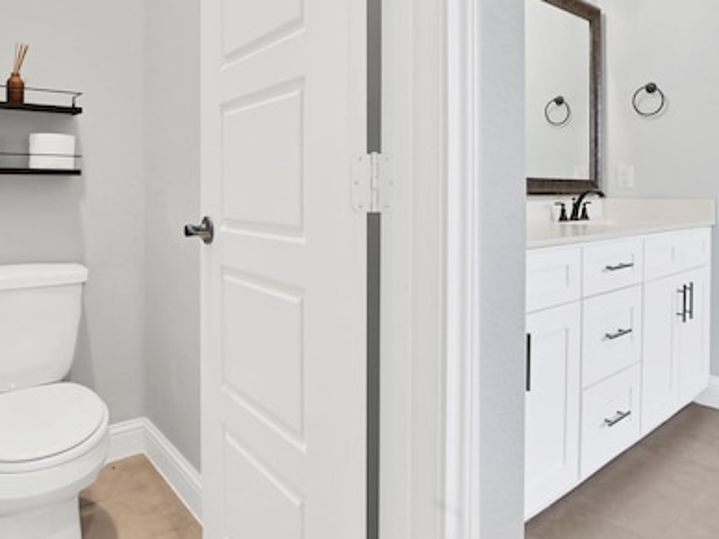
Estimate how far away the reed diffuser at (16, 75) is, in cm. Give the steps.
Endpoints: (19, 43), (13, 104)
Real size ≈ 20.0 cm
Apparent size = √((19 − 13)² + (104 − 43)²) = 61 px
Focal length ≈ 530 px
Depth = focal length × real size / apparent size = 530 × 20.0 / 61 = 173.8 cm
